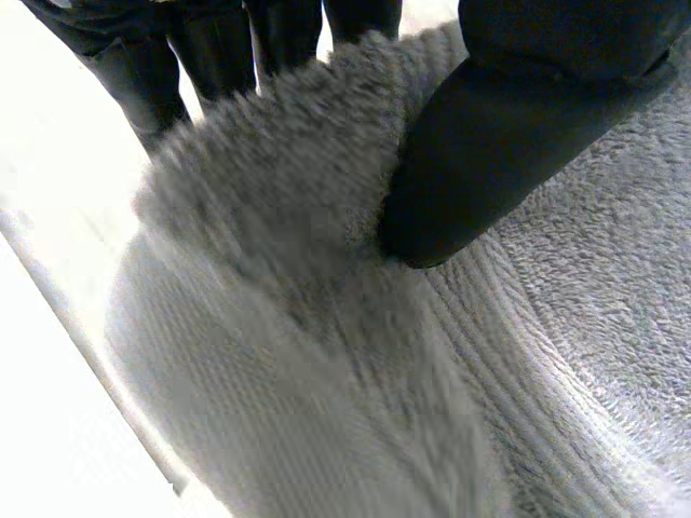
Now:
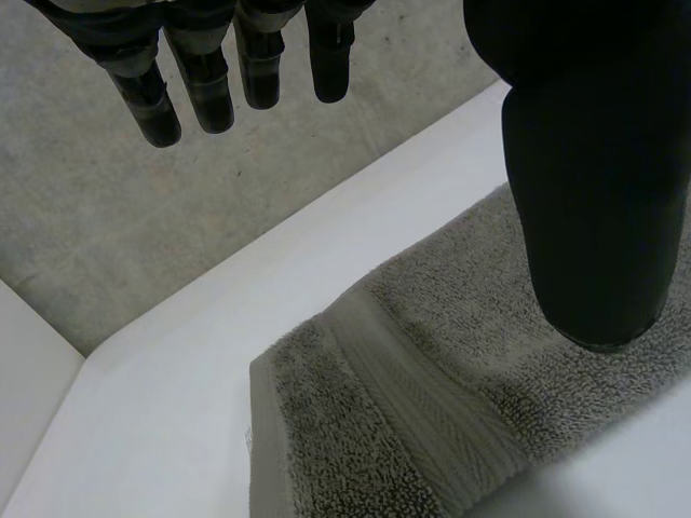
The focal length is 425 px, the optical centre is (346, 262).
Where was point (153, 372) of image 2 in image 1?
out of view
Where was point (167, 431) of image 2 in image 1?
out of view
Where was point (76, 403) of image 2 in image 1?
out of view
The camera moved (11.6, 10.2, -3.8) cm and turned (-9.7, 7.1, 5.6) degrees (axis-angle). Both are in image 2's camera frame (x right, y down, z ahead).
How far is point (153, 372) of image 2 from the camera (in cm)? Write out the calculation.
Match in image 1: out of view, so can't triangulate
Depth by eye ~ 44.4 cm
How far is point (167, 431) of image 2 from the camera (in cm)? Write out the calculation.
Match in image 1: out of view, so can't triangulate
Depth by eye ~ 33.2 cm
